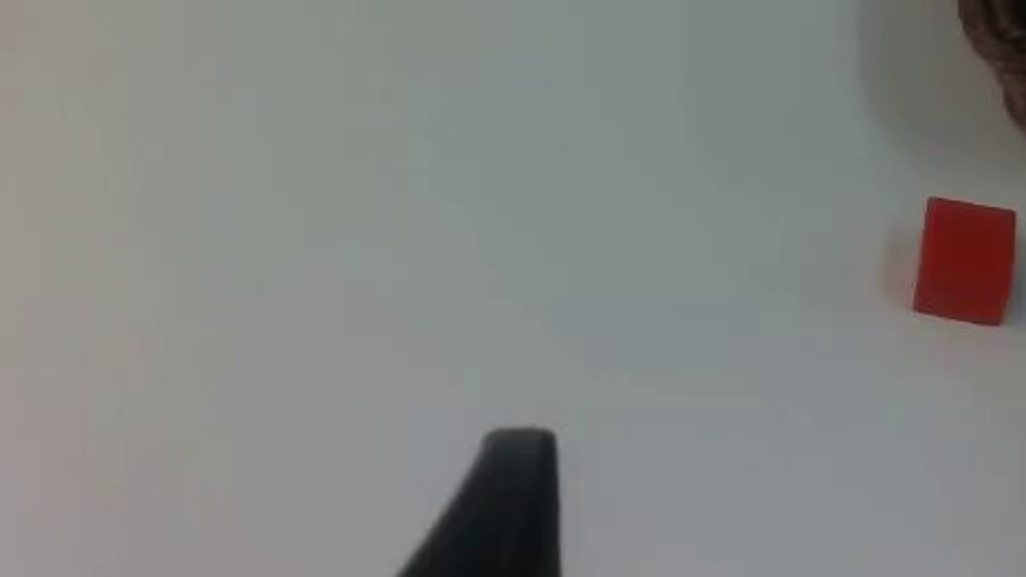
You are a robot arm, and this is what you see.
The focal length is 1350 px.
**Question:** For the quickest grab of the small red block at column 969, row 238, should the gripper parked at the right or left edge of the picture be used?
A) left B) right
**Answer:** B

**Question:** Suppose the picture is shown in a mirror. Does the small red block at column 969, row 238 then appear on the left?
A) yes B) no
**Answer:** A

